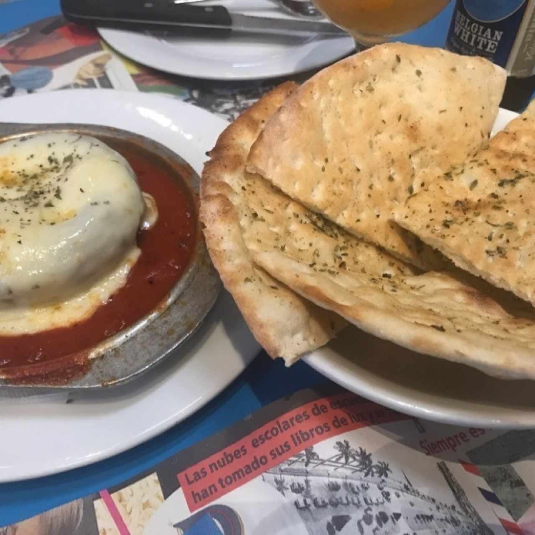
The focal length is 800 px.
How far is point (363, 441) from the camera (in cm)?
44.3
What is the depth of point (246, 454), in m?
0.44
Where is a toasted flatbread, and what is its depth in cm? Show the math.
Pixel: (232, 254)
Edges: (225, 130), (288, 363)
Apparent size = √((288 - 225)² + (363 - 130)²) = 241 px
True size ≈ 12.0 cm
Depth = focal length × true size / apparent size = 800 × 12.0 / 241 = 39.8 cm
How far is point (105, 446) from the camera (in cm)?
43.4
